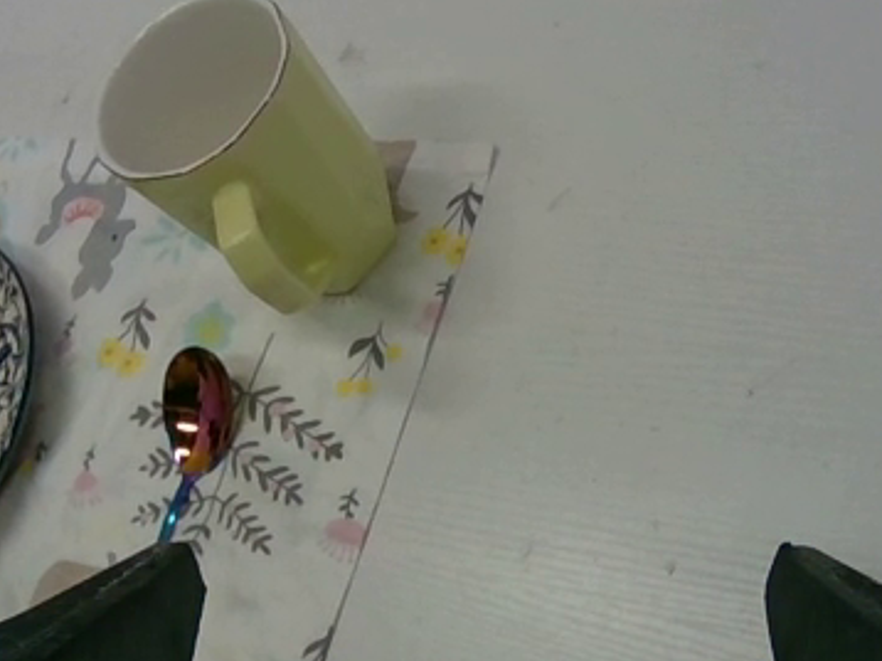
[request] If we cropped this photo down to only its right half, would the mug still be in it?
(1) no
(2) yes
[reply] 1
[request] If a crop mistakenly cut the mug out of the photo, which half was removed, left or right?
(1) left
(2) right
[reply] 1
